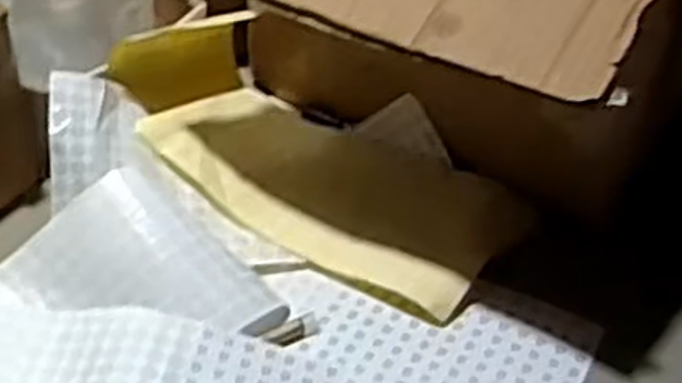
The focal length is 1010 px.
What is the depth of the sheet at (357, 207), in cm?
65.2
